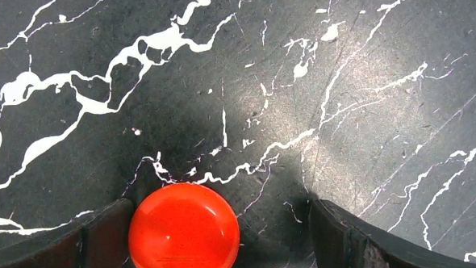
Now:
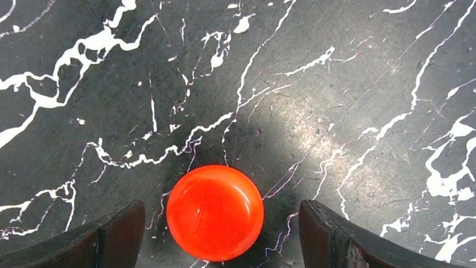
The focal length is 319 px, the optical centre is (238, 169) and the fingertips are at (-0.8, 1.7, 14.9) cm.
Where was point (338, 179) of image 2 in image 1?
[422, 205]
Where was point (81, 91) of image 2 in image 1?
[139, 96]
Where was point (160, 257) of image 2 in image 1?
out of view
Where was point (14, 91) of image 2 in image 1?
[54, 92]
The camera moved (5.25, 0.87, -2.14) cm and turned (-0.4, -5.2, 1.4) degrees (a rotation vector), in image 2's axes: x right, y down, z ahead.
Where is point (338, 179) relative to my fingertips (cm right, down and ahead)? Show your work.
Same point in image 1: (422, 205)
Lens distortion: small
Corrected for the turn = (422, 205) rotated by (0.4, 5.2, -1.4) degrees = (464, 200)
Disparity in x = 464 - 338 = 126 px
Pixels from centre = 464 - 238 = 226 px
Depth = (focal length · move right - pixels from centre · move ahead) / disparity = (319 · 5.25 - 226 · (-2.14)) / 126 = (1674.75 - (-483.64)) / 126 = 2158.39 / 126 = 17.1 cm
Right of the camera = (x - centre x) · depth / focal length = (338 - 238) · 17.1 / 319 = 5.4 cm
Down from the camera = (y - centre y) · depth / focal length = (179 - 169) · 17.1 / 319 = 0.5 cm
Offset = (right, down, depth) - fingertips = (5.4, 0.5, 17.1) - (-0.8, 1.7, 14.9) = (6.2, -1.2, 2.2) cm
If I closed now, would that point be between the fingertips? no
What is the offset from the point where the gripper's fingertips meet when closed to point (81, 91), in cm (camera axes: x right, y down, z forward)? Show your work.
Same point in image 1: (139, 96)
Lens distortion: small
Corrected for the turn = (139, 96) rotated by (0.4, 5.2, -1.4) degrees = (168, 97)
Disparity in x = 168 - 81 = 87 px
Pixels from centre = 168 - 238 = -70 px
Depth = (focal length · move right - pixels from centre · move ahead) / disparity = (319 · 5.25 - (-70) · (-2.14)) / 87 = (1674.75 - 149.8) / 87 = 1524.95 / 87 = 17.5 cm
Right of the camera = (x - centre x) · depth / focal length = (81 - 238) · 17.5 / 319 = -8.6 cm
Down from the camera = (y - centre y) · depth / focal length = (91 - 169) · 17.5 / 319 = -4.3 cm
Offset = (right, down, depth) - fingertips = (-8.6, -4.3, 17.5) - (-0.8, 1.7, 14.9) = (-7.8, -6.0, 2.6) cm
If I closed now, would that point be between the fingertips? no
